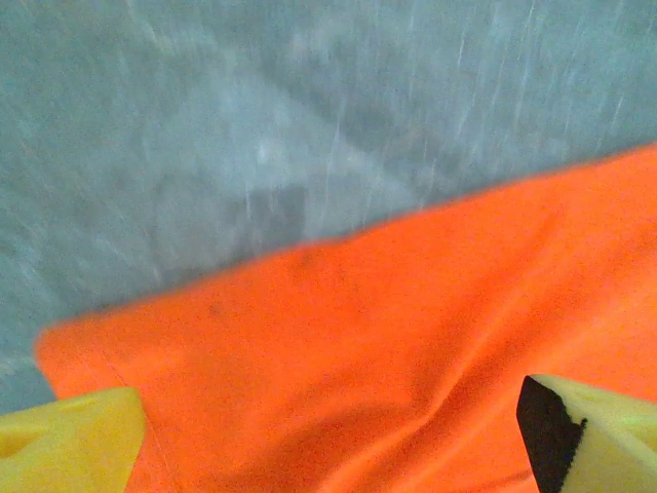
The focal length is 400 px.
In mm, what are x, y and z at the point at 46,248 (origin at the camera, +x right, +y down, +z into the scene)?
(-97, 0, 140)

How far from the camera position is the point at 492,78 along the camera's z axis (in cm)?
15.8

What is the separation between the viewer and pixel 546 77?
0.16 meters

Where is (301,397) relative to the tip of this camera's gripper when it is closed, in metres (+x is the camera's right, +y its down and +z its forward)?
(-0.010, 0.022, 0.058)

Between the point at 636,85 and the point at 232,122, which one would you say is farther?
the point at 636,85

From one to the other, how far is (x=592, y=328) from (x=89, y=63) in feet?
0.73

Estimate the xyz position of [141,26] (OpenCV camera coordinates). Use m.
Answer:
(-0.063, -0.077, 0.139)

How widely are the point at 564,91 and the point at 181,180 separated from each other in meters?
0.15

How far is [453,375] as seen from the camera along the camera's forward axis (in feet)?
0.53

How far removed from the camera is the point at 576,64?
162mm

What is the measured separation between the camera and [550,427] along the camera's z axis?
81 millimetres

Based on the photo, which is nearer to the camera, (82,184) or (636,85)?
(82,184)

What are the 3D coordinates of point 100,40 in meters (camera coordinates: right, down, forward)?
(-0.077, -0.071, 0.137)

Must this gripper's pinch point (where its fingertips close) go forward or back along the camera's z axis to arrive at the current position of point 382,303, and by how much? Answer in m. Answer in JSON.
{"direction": "forward", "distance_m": 0.060}

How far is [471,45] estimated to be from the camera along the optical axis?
0.511 feet

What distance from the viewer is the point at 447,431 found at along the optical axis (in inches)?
6.37

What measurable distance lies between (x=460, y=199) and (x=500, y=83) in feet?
0.16

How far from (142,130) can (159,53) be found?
28 mm

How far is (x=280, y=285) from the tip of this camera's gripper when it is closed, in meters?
0.06

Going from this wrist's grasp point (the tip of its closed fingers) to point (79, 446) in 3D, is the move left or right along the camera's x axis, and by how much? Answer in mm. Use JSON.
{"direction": "left", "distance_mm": 45}

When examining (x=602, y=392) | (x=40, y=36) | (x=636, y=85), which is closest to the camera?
(x=602, y=392)

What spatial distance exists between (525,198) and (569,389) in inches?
3.98

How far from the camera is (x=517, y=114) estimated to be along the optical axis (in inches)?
6.32

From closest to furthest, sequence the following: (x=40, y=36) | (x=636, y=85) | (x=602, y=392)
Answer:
(x=602, y=392) < (x=40, y=36) < (x=636, y=85)

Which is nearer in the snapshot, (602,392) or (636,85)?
(602,392)

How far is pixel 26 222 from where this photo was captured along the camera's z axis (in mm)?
139

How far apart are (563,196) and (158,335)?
6.60 inches
